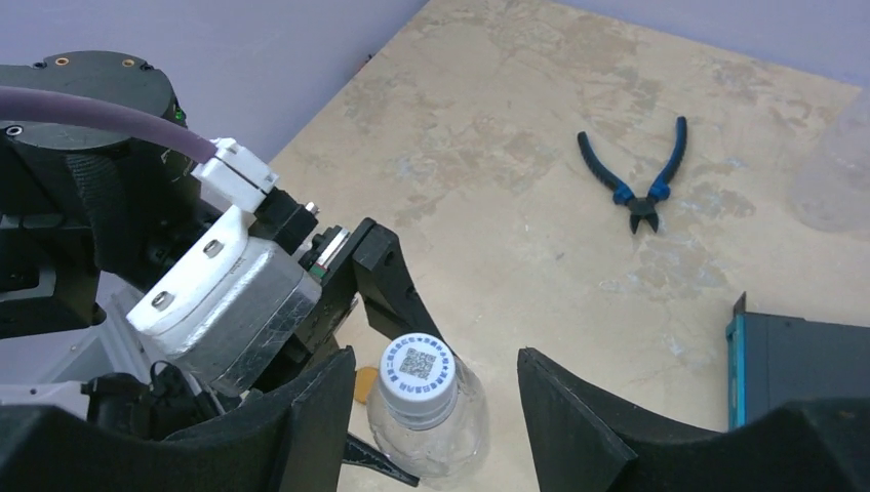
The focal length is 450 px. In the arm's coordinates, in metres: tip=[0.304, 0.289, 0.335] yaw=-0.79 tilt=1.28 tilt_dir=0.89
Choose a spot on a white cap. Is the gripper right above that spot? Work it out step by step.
White cap: pixel (418, 386)
Spot straight below the gripper: (455, 377)
Offset right in the image ≈ -0.013 m
Offset up in the image ≈ -0.004 m
Image right, in the arm's axes = (cos(yaw), sin(yaw)) = (cos(-0.79), sin(-0.79)) = (0.704, -0.710)
Image up, in the arm's axes = (-sin(yaw), cos(yaw)) = (0.710, 0.704)
Move = offset right × image right + offset up × image up = -0.013 × (0.704, -0.710) + (-0.004) × (0.710, 0.704) = (-0.012, 0.006) m
Goal = tip + move = (0.304, 0.289) + (-0.012, 0.006) = (0.292, 0.295) m
Length of the move = √((-0.012)² + 0.006²) = 0.013 m
Lined up (within 0.02 m)? 0.013 < 0.02, so yes
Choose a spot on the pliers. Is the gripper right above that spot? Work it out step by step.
Pliers: pixel (641, 205)
Spot straight below the gripper: (455, 377)
Offset right in the image ≈ 0.128 m
Offset up in the image ≈ 0.231 m
Image right, in the arm's axes = (cos(yaw), sin(yaw)) = (cos(-0.79), sin(-0.79)) = (0.704, -0.710)
Image up, in the arm's axes = (-sin(yaw), cos(yaw)) = (0.710, 0.704)
Move = offset right × image right + offset up × image up = 0.128 × (0.704, -0.710) + 0.231 × (0.710, 0.704) = (0.254, 0.072) m
Goal = tip + move = (0.304, 0.289) + (0.254, 0.072) = (0.558, 0.361) m
Length of the move = √(0.254² + 0.072²) = 0.264 m
Lined up (within 0.02 m)? 0.264 ≥ 0.02, so no
